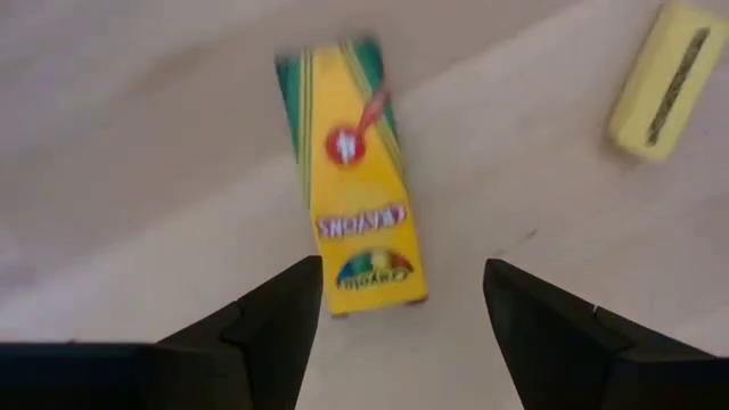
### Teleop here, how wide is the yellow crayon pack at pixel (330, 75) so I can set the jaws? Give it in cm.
3.7 centimetres

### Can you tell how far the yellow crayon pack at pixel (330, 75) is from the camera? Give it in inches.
5.2 inches

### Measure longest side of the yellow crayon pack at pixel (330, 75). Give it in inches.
3.9 inches

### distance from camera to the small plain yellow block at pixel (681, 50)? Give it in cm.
13.3 centimetres

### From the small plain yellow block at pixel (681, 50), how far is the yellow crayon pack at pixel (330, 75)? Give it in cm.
12.8 centimetres

